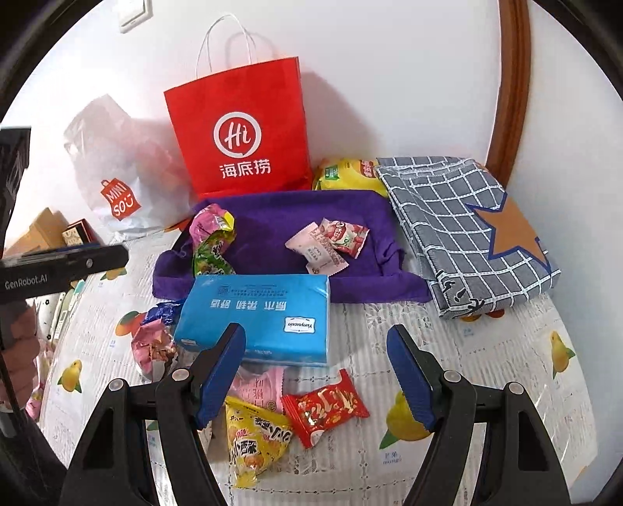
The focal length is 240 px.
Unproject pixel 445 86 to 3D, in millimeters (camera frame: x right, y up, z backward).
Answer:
(273, 379, -347)

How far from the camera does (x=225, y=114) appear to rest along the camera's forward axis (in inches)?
12.21

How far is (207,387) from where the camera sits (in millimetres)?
69

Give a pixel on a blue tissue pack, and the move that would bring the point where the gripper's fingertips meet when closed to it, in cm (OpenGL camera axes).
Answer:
[256,314], offset (-5.7, -1.0, -8.6)

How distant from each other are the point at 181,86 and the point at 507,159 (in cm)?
70.5

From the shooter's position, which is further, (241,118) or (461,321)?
(241,118)

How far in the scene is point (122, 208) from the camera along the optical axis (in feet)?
1.190

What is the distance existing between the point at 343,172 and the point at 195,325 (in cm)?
37.0

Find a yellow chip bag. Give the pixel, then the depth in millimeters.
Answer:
(347, 170), 439 millimeters

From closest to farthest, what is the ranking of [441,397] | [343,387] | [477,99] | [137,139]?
[441,397]
[343,387]
[137,139]
[477,99]

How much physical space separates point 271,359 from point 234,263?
0.179 meters

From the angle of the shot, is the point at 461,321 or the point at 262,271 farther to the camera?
the point at 262,271

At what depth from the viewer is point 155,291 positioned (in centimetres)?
30.4

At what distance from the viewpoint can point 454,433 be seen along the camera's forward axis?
4.7 cm

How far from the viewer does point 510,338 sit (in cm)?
22.2

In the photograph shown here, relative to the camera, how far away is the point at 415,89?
36.3cm

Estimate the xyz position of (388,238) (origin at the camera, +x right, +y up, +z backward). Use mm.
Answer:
(96, 36, -309)

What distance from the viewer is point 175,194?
1.337 ft

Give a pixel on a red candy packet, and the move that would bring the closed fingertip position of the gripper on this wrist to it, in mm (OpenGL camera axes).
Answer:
(324, 408), offset (6, -91, -56)

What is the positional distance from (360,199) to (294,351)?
295 mm

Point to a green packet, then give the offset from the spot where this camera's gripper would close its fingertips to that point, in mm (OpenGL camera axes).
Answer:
(210, 253), offset (-131, 51, -145)

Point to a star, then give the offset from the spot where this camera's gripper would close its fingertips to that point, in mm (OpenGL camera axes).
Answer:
[513, 228], offset (343, 100, -181)

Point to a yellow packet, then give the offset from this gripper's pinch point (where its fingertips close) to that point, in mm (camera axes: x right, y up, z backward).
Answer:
[252,439], offset (-49, -96, -13)
